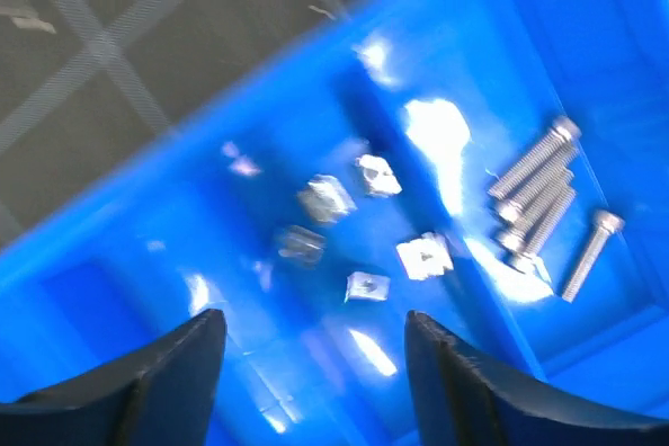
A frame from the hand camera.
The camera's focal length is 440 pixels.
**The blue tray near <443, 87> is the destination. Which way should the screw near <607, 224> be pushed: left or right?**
Left.

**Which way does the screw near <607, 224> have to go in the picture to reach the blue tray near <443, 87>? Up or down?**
Up.

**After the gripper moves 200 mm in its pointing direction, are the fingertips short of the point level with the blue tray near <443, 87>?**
No.

